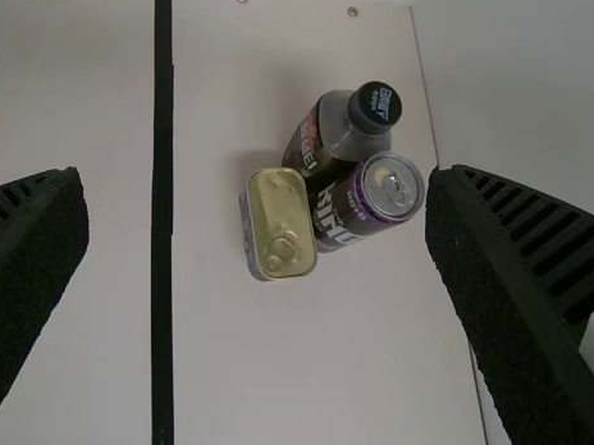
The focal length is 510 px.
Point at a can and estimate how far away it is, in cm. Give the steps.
Pixel: (382, 195)
Edges: (349, 174), (378, 231)
Span in the image = √((378 - 349)² + (231 - 174)²) = 64 px
True span ≈ 4.9 cm
Distance from the camera = focal length · true span / span in the image = 510 · 4.9 / 64 = 39.0 cm
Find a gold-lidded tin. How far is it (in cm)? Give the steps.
Pixel: (275, 219)
Edges: (271, 169), (283, 277)
Span in the image = √((283 - 271)² + (277 - 169)²) = 109 px
True span ≈ 9.7 cm
Distance from the camera = focal length · true span / span in the image = 510 · 9.7 / 109 = 45.4 cm
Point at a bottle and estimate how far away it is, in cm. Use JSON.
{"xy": [347, 127], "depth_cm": 40.4}
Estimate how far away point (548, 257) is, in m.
0.08
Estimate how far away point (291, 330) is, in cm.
46.9
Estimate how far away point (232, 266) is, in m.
0.47
